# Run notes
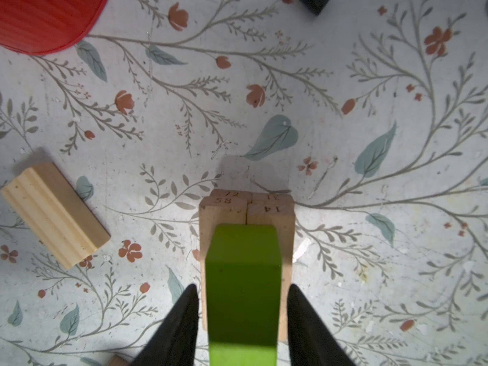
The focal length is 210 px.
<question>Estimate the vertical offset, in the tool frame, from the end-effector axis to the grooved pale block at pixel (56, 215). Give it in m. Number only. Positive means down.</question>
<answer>-0.011</answer>
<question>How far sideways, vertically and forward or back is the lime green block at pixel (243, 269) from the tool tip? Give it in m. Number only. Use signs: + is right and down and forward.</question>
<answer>[+0.001, -0.025, -0.007]</answer>
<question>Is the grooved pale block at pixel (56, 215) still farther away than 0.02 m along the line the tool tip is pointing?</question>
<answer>Yes</answer>
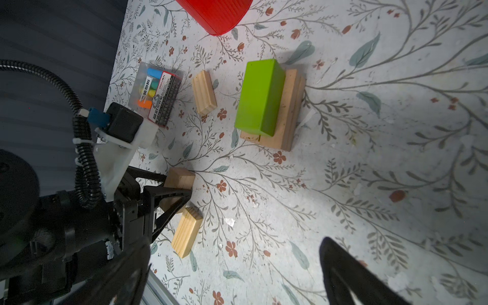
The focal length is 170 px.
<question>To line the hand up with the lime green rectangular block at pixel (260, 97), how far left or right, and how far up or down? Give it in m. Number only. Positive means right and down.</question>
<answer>[+0.024, -0.057]</answer>
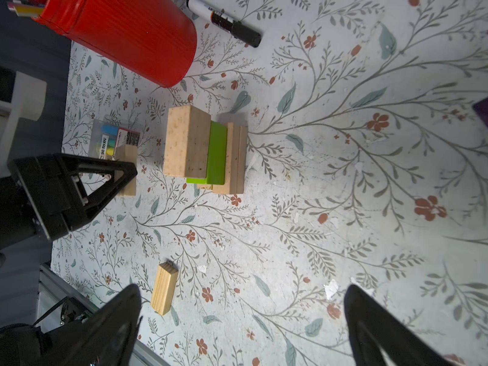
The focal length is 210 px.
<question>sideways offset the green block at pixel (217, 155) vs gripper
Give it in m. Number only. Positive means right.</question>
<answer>-0.025</answer>
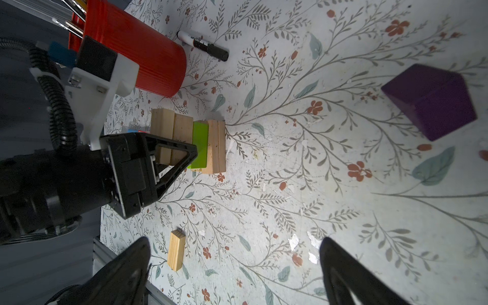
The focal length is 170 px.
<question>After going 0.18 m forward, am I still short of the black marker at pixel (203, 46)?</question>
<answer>Yes</answer>
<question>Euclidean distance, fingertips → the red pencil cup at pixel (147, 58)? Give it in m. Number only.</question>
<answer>0.306</answer>
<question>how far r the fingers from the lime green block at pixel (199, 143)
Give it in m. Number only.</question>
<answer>0.164</answer>
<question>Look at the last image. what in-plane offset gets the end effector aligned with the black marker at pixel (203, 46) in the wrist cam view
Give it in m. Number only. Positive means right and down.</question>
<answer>[-0.049, -0.102]</answer>
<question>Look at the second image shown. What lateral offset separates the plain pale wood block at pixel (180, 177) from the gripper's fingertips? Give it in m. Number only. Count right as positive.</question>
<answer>-0.074</answer>
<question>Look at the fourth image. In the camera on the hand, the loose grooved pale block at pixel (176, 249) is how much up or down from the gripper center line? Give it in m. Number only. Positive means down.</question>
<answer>+0.208</answer>
